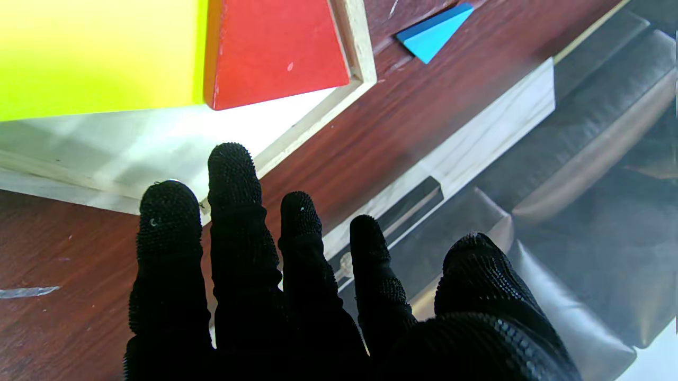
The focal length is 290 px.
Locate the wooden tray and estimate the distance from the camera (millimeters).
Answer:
(317,113), 193 millimeters

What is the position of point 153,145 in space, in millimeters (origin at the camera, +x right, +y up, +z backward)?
(-87, 22, -137)

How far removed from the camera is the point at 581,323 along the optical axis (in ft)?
1.355

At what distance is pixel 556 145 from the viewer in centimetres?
48.8

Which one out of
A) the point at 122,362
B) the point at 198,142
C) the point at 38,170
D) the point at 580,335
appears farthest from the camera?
the point at 580,335

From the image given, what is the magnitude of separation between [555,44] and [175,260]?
61.3 cm

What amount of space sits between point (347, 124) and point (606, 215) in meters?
0.469

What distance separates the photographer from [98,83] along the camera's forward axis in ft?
0.323

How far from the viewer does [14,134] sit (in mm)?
98

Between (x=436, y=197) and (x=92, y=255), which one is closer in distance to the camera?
(x=92, y=255)

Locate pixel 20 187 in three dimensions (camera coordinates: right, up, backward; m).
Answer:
(-0.118, 0.002, -0.106)

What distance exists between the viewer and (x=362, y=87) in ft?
0.634

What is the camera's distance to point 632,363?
39.1 cm

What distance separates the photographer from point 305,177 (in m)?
0.276

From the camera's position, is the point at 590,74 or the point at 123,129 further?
the point at 590,74

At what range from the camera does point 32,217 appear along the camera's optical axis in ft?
0.430

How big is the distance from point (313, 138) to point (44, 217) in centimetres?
16.3

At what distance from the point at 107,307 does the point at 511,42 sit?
0.487 m
